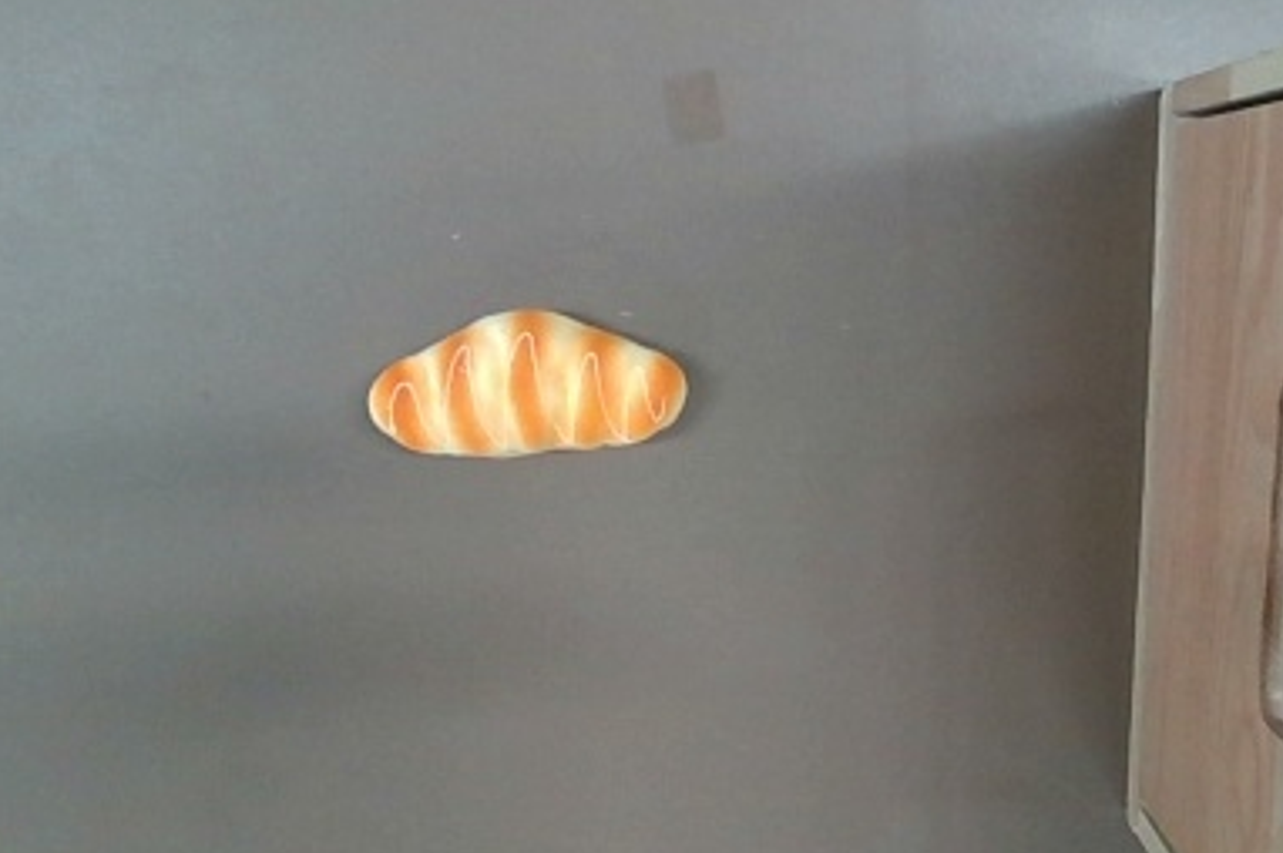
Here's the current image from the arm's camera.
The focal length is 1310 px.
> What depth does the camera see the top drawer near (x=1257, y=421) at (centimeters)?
I'd say 46.1 cm.
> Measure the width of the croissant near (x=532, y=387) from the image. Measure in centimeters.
I'd estimate 6.2 cm.
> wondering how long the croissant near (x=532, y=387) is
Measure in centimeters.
That's around 13.8 cm.
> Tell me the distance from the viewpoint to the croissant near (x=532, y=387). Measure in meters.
The croissant near (x=532, y=387) sits about 0.553 m away.
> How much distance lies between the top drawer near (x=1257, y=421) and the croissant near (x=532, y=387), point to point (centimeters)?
Looks like 28.6 cm.
